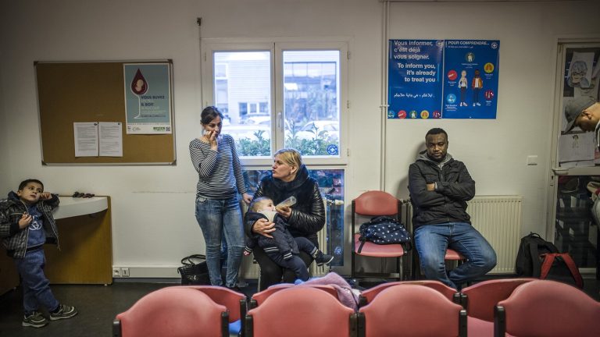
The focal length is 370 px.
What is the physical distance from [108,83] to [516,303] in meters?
3.65

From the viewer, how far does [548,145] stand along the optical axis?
142 inches

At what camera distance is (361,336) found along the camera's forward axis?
1632mm

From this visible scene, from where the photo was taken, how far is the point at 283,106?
3562 millimetres

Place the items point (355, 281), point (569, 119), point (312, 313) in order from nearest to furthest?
point (312, 313)
point (569, 119)
point (355, 281)

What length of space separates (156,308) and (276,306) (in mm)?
530

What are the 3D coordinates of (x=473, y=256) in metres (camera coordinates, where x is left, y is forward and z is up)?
(-1.38, 2.97, -0.70)

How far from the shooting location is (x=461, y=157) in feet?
11.8

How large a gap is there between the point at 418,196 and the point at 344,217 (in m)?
0.79

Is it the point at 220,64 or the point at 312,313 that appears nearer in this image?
the point at 312,313

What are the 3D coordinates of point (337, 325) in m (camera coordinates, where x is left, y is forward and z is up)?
(-0.16, 1.62, -0.68)

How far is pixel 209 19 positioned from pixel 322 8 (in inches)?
41.5

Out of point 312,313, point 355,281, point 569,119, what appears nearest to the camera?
point 312,313

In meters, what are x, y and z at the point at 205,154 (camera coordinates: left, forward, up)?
(0.78, 3.10, 0.12)

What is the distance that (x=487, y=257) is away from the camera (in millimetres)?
2947

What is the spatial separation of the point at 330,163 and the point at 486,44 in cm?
182

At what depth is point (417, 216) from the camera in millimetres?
3260

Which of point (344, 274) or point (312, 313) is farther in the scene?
point (344, 274)

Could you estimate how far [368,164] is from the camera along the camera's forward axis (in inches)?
142

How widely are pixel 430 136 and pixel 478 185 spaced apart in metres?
0.81

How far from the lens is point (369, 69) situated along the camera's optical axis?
3518mm

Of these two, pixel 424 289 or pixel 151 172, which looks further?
pixel 151 172

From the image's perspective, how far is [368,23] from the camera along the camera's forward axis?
11.4 feet
